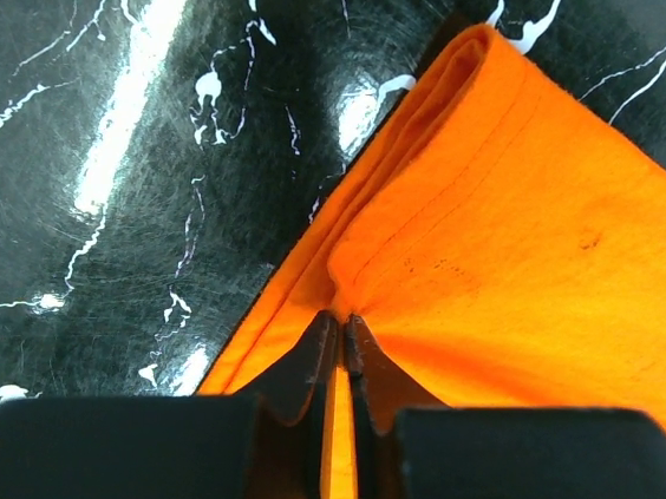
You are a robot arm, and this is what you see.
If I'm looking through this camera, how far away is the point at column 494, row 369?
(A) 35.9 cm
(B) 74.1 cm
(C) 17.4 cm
(C)
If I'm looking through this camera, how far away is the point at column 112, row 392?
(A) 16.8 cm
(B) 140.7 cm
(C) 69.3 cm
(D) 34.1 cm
(A)
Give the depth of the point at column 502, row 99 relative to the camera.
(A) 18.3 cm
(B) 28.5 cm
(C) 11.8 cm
(C)
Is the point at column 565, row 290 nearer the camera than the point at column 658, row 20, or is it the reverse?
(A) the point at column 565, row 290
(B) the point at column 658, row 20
(B)
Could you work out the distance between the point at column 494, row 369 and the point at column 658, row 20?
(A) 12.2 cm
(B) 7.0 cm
(A)
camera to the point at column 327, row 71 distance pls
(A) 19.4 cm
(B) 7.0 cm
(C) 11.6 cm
(C)
